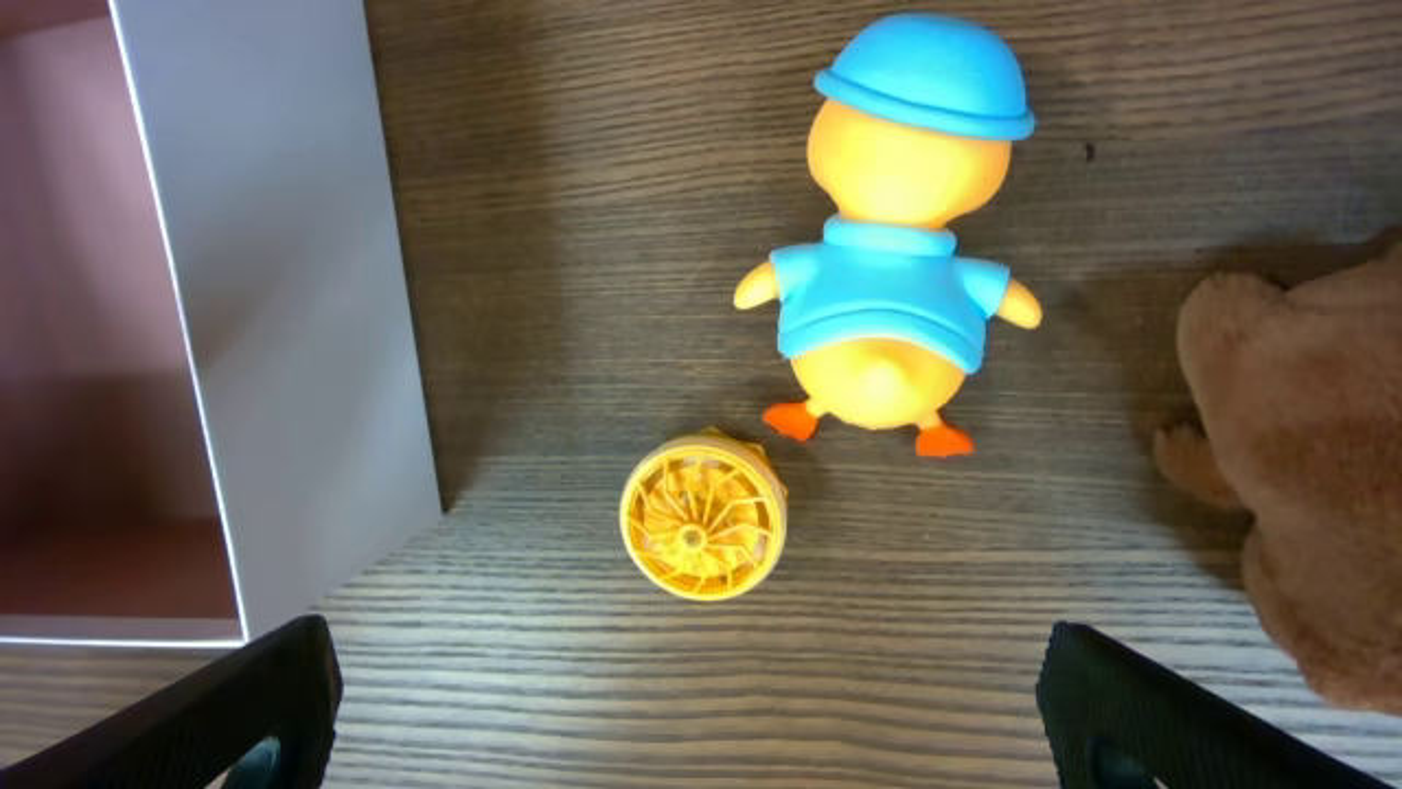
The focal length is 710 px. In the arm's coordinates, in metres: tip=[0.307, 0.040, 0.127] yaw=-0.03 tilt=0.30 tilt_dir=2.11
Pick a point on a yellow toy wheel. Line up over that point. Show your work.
Yellow toy wheel: at (704, 511)
Where the gripper would land: (766, 426)
Gap right in the picture ≈ -0.016 m
Gap up in the picture ≈ -0.023 m
Picture right, in the arm's axes = (cos(yaw), sin(yaw)) = (cos(-0.03), sin(-0.03)) = (1.000, -0.030)
Picture up, in the arm's axes = (-sin(yaw), cos(yaw)) = (0.030, 1.000)
Move = gap right · picture right + gap up · picture up = -0.016 · (1.000, -0.030) + (-0.023) · (0.030, 1.000) = (-0.017, -0.023) m
New position = tip + move = (0.307, 0.040) + (-0.017, -0.023) = (0.290, 0.017) m
Distance to move = √((-0.017)² + (-0.023)²) = 0.029 m
Lined up before moving (within 0.02 m)? 0.029 ≥ 0.02, so no
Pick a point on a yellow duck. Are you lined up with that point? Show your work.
Yellow duck: at (888, 303)
Where the gripper would land: (766, 426)
Gap right in the picture ≈ 0.032 m
Gap up in the picture ≈ 0.041 m
Picture right, in the arm's axes = (cos(yaw), sin(yaw)) = (cos(-0.03), sin(-0.03)) = (1.000, -0.030)
Picture up, in the arm's axes = (-sin(yaw), cos(yaw)) = (0.030, 1.000)
Move = gap right · picture right + gap up · picture up = 0.032 · (1.000, -0.030) + 0.041 · (0.030, 1.000) = (0.033, 0.040) m
New position = tip + move = (0.307, 0.040) + (0.033, 0.040) = (0.340, 0.080) m
Distance to move = √(0.033² + 0.040²) = 0.052 m
Lined up (within 0.02 m)? 0.052 ≥ 0.02, so no
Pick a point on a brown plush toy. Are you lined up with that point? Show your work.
Brown plush toy: at (1286, 351)
Where the gripper would land: (766, 426)
Gap right in the picture ≈ 0.116 m
Gap up in the picture ≈ 0.032 m
Picture right, in the arm's axes = (cos(yaw), sin(yaw)) = (cos(-0.03), sin(-0.03)) = (1.000, -0.030)
Picture up, in the arm's axes = (-sin(yaw), cos(yaw)) = (0.030, 1.000)
Move = gap right · picture right + gap up · picture up = 0.116 · (1.000, -0.030) + 0.032 · (0.030, 1.000) = (0.117, 0.029) m
New position = tip + move = (0.307, 0.040) + (0.117, 0.029) = (0.424, 0.069) m
Distance to move = √(0.117² + 0.029²) = 0.121 m
Lined up (within 0.02 m)? 0.121 ≥ 0.02, so no
